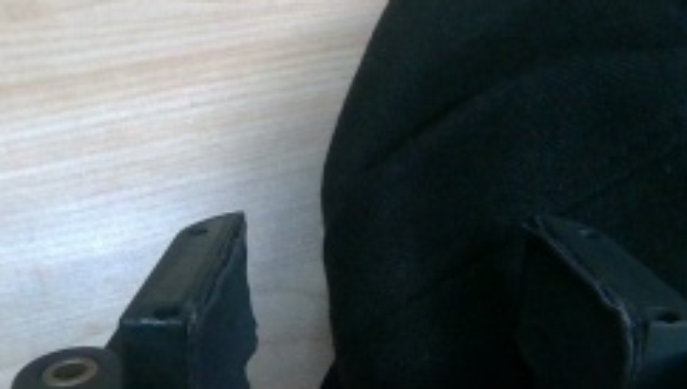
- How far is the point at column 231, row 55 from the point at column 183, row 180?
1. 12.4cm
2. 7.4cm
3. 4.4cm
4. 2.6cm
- 3
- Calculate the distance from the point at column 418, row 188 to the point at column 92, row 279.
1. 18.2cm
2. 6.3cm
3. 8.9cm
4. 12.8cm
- 3
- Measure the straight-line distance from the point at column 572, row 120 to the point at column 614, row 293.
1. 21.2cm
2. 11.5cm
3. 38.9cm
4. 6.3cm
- 4
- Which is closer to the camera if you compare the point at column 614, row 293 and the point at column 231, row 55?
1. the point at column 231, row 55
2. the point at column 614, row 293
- 2
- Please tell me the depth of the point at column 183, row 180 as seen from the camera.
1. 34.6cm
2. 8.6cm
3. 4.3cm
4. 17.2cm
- 4
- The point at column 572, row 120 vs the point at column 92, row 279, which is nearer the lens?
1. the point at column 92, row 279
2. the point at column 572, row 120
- 2
